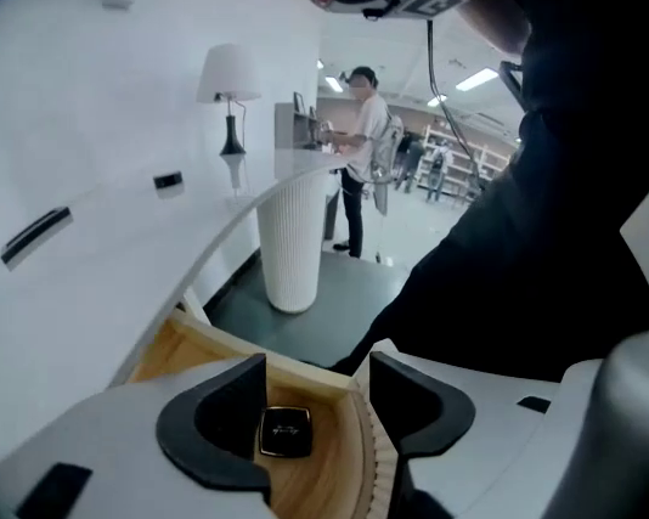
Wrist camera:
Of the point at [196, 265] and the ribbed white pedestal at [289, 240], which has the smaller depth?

The point at [196, 265]

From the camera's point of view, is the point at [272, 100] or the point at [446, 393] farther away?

The point at [272, 100]

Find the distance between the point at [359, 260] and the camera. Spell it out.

One hundred thirty-eight centimetres

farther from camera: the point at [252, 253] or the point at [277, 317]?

The point at [252, 253]

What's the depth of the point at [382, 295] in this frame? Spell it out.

One hundred fourteen centimetres

